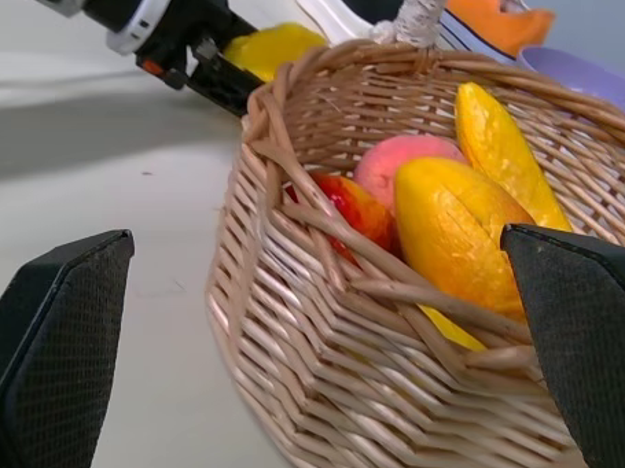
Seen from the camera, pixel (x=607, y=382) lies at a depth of 3in.
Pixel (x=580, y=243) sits 3in from the camera.
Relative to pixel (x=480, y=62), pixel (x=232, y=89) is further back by 2in.
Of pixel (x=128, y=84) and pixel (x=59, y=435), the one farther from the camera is pixel (x=128, y=84).
